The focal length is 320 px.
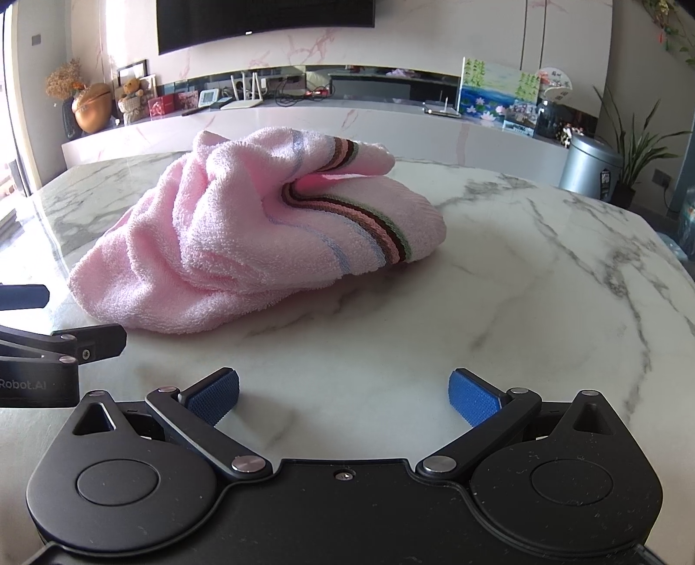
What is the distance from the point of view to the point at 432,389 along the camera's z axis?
149mm

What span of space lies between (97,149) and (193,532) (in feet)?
7.652

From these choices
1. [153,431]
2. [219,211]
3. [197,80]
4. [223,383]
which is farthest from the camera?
[197,80]

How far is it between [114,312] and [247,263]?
0.335ft

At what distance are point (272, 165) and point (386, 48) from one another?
146.3 cm

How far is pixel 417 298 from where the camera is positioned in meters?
0.198

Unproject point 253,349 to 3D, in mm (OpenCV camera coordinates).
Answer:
(-49, 30, 165)

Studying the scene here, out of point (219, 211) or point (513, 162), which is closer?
point (219, 211)

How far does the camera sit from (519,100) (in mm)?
1139

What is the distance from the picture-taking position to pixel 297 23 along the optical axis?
1057 millimetres

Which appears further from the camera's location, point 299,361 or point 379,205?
point 379,205

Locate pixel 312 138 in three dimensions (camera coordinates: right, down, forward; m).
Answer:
(-0.021, -0.095, 0.185)

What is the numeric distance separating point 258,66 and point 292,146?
1.592m

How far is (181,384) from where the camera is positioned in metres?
0.142

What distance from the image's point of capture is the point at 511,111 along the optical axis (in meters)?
1.144

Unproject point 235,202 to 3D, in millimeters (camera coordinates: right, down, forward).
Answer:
(-50, -40, 136)

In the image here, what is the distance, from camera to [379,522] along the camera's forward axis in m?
0.042

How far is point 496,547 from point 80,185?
627mm

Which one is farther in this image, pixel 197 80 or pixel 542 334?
pixel 197 80

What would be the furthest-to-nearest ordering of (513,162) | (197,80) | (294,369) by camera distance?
1. (197,80)
2. (513,162)
3. (294,369)

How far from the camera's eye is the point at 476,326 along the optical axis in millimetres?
181

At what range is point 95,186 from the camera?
0.370 meters

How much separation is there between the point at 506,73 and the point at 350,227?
4.942ft
